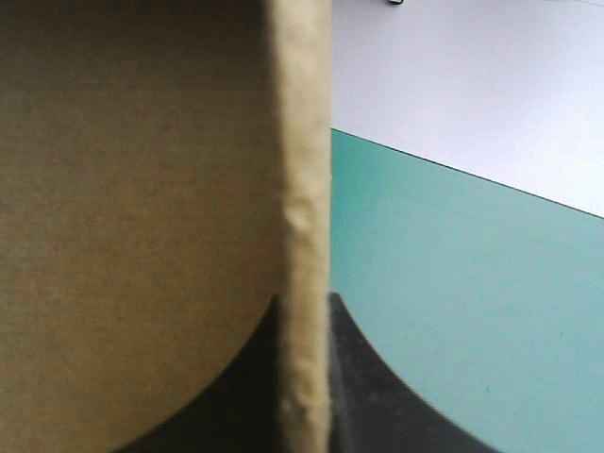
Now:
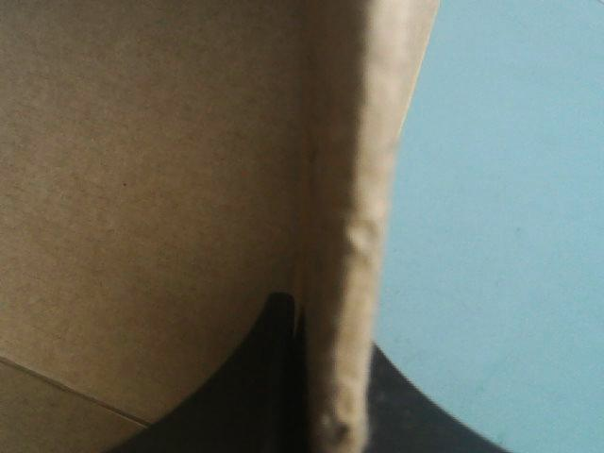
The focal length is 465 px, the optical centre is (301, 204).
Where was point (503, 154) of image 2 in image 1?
[462, 318]
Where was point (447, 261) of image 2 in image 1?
hidden
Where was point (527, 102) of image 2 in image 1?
[477, 275]
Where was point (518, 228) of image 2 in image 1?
[482, 381]
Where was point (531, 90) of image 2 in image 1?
[480, 266]
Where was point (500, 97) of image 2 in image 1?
[455, 273]
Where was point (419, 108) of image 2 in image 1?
[390, 284]
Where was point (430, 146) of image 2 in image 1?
[402, 314]
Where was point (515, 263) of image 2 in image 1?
[483, 413]
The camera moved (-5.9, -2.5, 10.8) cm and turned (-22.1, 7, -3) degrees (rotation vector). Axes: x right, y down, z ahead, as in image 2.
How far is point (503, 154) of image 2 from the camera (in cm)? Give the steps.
Same point in image 1: (462, 318)
Lens distortion: small
Corrected for the turn = (462, 318) rotated by (22.1, -7, 3) degrees = (396, 141)
Parallax in x = 396 − 503 = -107 px
Pixels from centre = 396 − 301 = 95 px
Depth = (focal length × move right − pixels from centre × move ahead) / parallax = (465 × (-5.9) − 95 × 10.8) / (-107) = (-2743.5 − 1026) / (-107) = -3769.5 / (-107) = 35.2 cm
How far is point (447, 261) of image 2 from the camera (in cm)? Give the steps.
Same point in image 1: hidden, so can't triangulate
Depth by eye ≈ 33.4 cm
